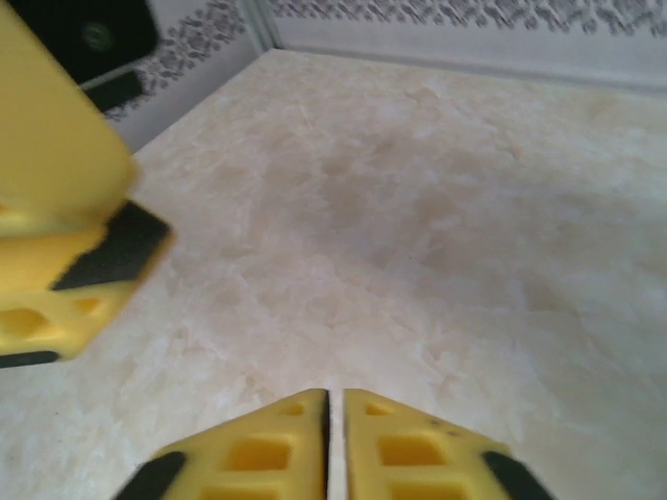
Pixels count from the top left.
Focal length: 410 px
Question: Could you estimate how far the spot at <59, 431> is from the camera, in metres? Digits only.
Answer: 0.346

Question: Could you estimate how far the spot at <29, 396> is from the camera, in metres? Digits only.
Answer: 0.382

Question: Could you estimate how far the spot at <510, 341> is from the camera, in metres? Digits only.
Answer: 0.280

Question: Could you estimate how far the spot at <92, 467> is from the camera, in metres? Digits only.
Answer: 0.316

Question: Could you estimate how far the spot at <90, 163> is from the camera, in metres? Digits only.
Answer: 0.062

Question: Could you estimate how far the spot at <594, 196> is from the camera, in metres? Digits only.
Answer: 0.332

